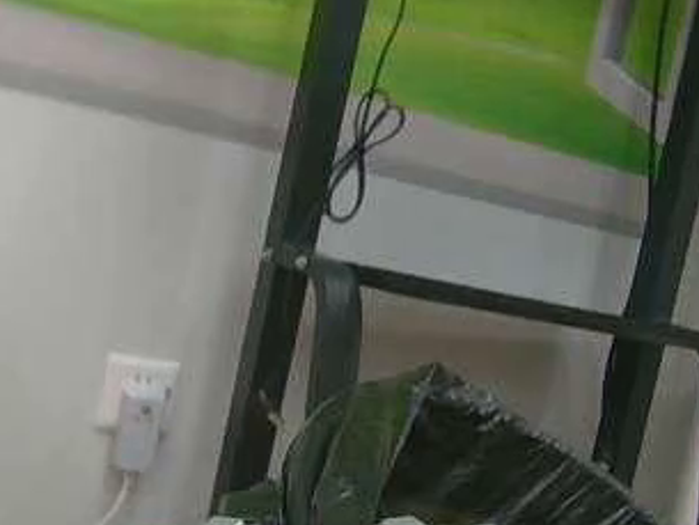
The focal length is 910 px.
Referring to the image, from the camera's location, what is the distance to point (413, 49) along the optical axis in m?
1.114

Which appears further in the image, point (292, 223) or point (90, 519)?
point (90, 519)

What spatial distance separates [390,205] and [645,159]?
1.338 feet

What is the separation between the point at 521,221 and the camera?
3.994 feet

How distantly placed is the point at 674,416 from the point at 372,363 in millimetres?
430

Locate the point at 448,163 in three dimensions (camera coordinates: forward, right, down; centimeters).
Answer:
(115.5, 12.0, -12.2)

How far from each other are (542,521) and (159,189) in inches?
29.75

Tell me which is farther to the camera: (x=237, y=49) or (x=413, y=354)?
(x=413, y=354)

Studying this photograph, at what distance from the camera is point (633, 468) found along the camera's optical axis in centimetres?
118.6

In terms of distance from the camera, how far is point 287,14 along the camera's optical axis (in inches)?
40.73

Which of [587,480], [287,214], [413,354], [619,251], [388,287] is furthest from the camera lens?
[619,251]

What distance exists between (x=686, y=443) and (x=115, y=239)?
78.5 centimetres

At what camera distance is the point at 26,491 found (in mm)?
947

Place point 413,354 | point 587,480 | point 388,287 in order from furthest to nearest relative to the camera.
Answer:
point 413,354 > point 388,287 > point 587,480

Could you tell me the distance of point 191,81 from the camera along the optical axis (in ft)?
3.247

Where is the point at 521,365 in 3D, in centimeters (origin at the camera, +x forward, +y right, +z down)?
(124.5, 22.8, 14.0)

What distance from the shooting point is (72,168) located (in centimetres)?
93.8

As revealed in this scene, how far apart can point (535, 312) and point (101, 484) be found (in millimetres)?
508

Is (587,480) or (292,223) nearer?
(587,480)

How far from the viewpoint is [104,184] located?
0.956 meters

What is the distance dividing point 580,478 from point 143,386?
0.749 metres

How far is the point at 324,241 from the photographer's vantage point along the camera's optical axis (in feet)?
3.562

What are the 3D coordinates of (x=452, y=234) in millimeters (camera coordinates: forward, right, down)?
(1171, 128, -34)
